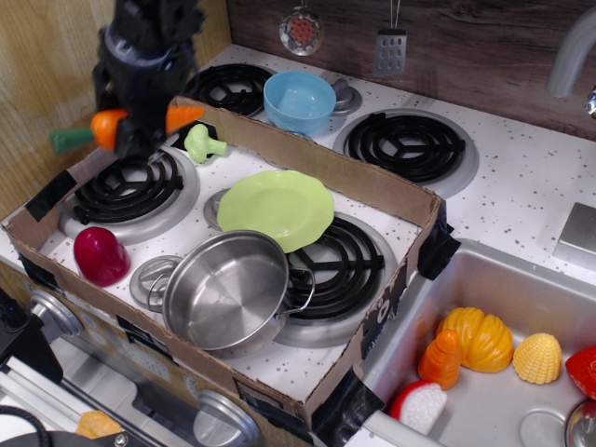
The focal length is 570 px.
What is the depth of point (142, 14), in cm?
32.8
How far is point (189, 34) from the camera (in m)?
0.363
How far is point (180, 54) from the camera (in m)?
0.371
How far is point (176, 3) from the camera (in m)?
0.315
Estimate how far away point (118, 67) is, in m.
0.378
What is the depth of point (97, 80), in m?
0.419
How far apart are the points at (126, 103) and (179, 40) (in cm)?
6.5
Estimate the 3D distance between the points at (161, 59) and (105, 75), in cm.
7.4
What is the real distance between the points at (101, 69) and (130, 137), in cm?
5.7
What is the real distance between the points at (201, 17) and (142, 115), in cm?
8.0
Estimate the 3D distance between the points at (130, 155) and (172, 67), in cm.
9.5
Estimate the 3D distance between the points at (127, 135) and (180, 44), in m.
0.079
